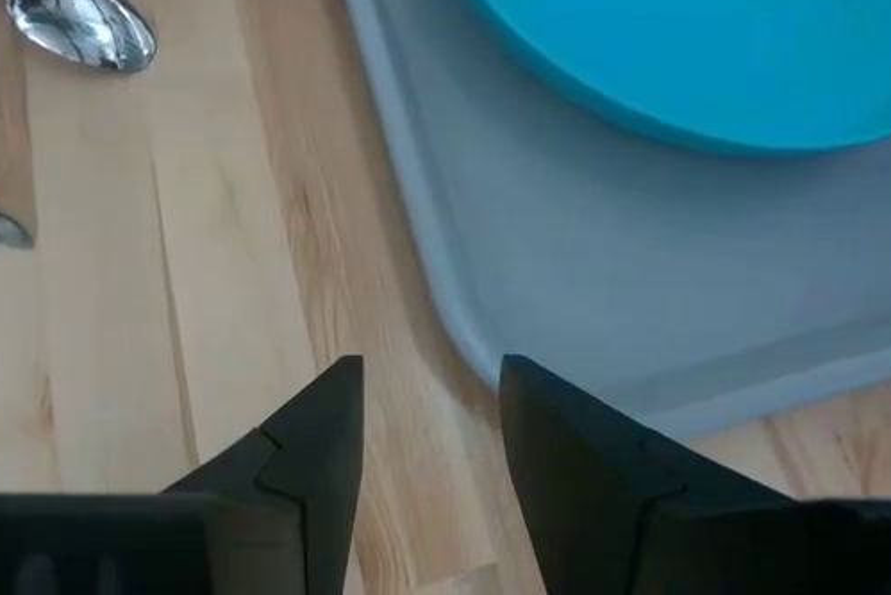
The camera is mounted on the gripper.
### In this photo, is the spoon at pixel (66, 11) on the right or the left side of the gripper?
left

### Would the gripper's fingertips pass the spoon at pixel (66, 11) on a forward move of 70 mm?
no

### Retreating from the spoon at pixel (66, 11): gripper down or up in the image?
down

